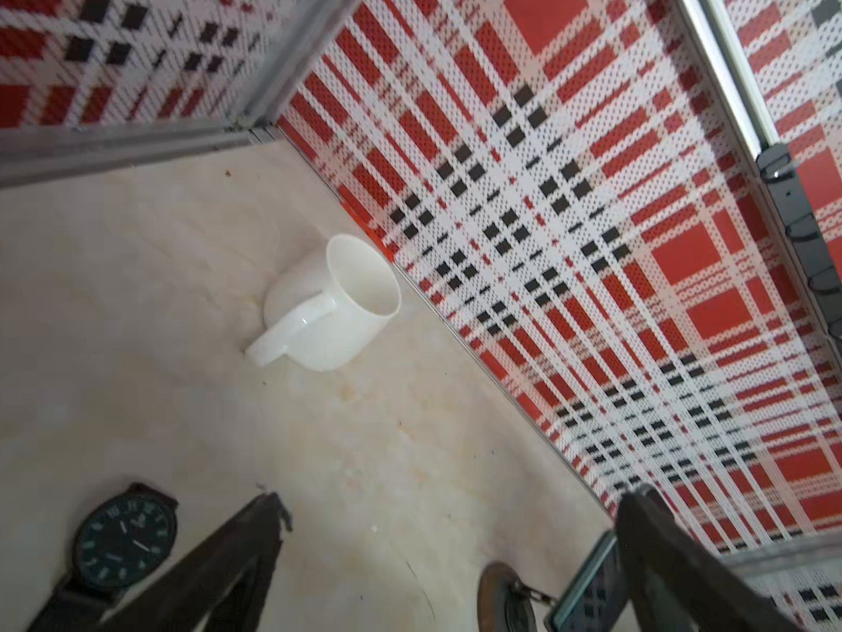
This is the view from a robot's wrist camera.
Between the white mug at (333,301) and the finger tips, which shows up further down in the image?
the finger tips
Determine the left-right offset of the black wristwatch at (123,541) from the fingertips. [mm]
left by 156
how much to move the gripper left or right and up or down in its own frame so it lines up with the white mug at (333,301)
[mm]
left by 84, down by 25
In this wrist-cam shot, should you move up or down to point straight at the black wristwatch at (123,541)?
down
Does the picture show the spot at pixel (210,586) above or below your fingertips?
below
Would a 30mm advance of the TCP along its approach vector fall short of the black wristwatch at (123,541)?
yes
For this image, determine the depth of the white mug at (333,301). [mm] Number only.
266
